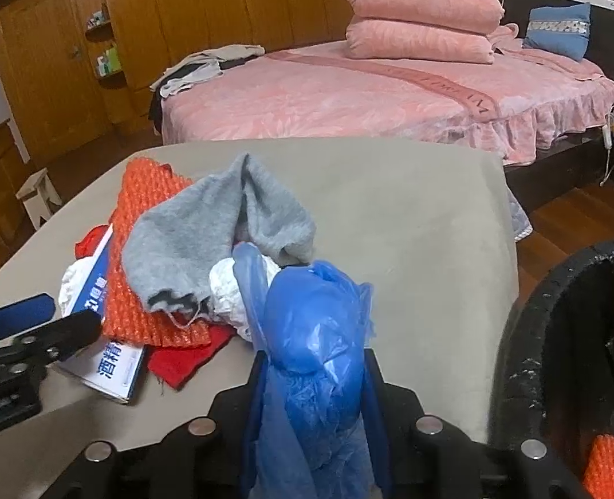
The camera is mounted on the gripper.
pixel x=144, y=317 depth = 0.6 feet
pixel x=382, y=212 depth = 1.0 feet
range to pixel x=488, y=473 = 0.2 feet
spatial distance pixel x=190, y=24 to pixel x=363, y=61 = 7.1 feet
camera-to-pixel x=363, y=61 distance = 4.0 feet
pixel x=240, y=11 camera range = 8.6 feet
